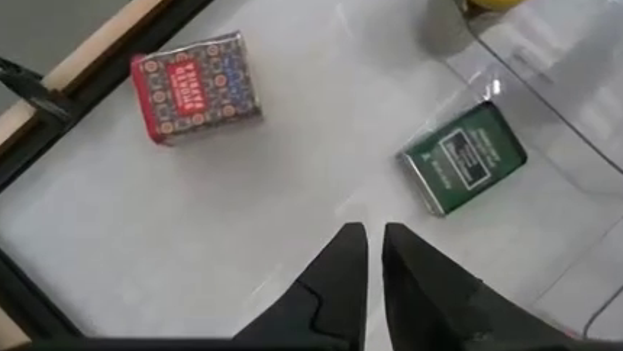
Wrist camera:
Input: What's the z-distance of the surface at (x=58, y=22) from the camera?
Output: Depth: 1199 mm.
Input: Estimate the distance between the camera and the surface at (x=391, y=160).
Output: About 381 mm from the camera.
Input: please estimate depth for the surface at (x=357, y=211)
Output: The depth is 379 mm.
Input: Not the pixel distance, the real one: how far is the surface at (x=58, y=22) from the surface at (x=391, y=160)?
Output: That's roughly 1140 mm.
